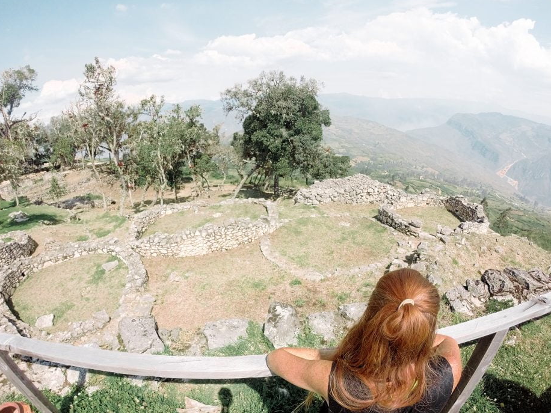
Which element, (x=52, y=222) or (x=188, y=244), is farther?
(x=52, y=222)

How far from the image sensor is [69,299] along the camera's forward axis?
11.0 meters

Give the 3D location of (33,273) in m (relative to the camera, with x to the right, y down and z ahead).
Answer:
(-11.29, 3.11, 12.94)

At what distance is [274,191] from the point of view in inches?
1167

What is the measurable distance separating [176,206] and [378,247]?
44.6 feet

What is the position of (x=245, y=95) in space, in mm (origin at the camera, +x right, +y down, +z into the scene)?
(-2640, -9684, 25111)

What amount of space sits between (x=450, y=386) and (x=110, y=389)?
5.06 meters

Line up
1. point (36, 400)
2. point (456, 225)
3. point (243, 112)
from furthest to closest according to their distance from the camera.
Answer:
point (243, 112) > point (456, 225) > point (36, 400)

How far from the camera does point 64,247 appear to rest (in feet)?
46.2

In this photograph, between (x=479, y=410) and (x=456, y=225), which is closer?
(x=479, y=410)

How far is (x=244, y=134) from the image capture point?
28036mm

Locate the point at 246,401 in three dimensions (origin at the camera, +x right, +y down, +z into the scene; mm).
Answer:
(-470, 3154, 4660)

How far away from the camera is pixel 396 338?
209cm

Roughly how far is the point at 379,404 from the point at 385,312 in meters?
0.71

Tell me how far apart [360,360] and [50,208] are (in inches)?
1173

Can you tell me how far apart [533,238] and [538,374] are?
4518 centimetres

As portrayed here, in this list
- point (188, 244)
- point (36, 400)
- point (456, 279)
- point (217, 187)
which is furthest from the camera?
point (217, 187)

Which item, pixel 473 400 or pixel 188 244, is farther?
pixel 188 244

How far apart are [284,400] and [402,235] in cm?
1213

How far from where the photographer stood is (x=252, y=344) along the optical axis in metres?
6.82

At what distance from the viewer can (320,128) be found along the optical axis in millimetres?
26185

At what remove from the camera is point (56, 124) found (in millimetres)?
53985

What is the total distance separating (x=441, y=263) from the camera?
35.5 ft
